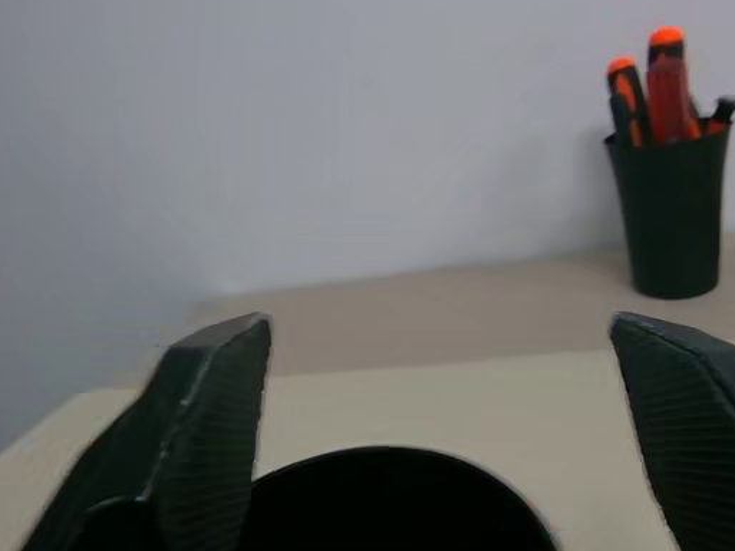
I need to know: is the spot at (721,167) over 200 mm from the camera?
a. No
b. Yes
b. Yes
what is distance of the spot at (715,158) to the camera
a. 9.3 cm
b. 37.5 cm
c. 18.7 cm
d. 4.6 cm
b. 37.5 cm
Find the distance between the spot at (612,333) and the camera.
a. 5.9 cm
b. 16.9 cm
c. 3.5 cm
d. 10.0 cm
d. 10.0 cm
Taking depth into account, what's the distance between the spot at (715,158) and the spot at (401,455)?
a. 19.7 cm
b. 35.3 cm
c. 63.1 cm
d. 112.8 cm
b. 35.3 cm
